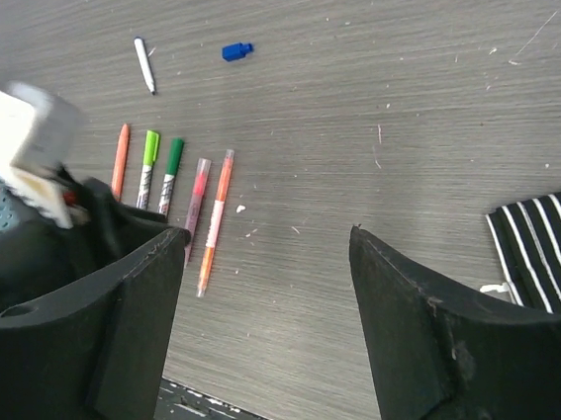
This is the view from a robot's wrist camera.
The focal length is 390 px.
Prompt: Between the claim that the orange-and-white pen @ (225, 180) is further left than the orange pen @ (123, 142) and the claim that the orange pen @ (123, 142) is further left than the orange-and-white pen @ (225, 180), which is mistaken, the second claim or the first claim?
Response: the first claim

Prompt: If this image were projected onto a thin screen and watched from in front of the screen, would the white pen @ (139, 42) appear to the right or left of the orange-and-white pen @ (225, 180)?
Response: left

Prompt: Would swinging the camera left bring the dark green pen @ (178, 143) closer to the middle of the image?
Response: yes

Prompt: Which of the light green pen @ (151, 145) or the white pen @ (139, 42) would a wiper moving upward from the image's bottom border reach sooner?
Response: the light green pen

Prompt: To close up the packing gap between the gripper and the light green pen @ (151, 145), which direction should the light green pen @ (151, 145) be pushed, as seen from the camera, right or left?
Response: right

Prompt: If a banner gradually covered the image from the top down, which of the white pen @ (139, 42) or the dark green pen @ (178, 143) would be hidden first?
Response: the white pen

